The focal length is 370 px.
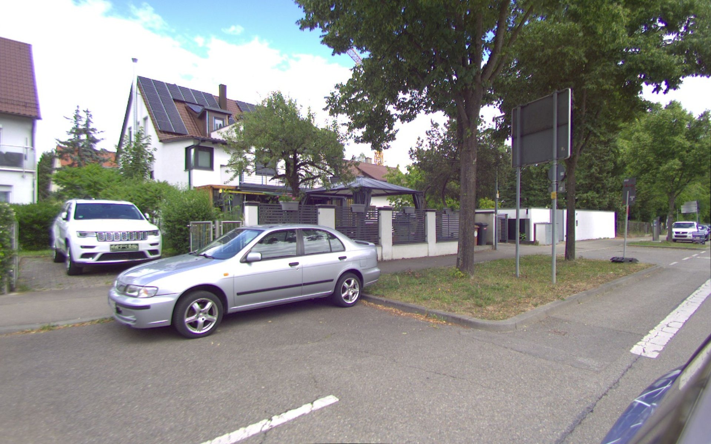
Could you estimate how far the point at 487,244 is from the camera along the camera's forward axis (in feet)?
55.1

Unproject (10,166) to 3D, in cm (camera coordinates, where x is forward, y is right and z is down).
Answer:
(1594, -1476, -215)

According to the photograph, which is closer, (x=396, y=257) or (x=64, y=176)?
(x=396, y=257)

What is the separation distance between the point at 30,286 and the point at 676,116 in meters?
31.8

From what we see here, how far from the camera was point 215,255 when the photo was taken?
5.18 metres

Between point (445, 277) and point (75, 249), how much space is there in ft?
26.6

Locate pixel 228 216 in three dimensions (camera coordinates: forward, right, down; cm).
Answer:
(986, -329, -4)

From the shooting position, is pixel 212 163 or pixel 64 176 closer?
pixel 64 176

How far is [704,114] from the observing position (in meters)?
22.8

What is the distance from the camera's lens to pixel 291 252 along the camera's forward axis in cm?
581

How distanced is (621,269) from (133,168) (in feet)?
58.3

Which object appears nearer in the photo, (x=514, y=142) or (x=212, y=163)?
(x=514, y=142)

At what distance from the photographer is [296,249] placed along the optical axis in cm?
575

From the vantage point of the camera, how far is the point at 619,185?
114 feet

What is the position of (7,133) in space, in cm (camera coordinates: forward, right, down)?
(1727, -1612, -384)

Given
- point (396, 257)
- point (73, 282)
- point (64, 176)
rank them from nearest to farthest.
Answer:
1. point (73, 282)
2. point (396, 257)
3. point (64, 176)

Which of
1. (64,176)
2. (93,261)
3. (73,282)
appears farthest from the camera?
(64,176)

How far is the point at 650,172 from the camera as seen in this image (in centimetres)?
2369

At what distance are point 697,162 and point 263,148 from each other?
26604mm

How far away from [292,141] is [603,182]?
31.6 meters

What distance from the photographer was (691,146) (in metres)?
23.4

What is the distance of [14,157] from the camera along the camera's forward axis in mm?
16035

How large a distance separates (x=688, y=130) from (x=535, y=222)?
11.0m
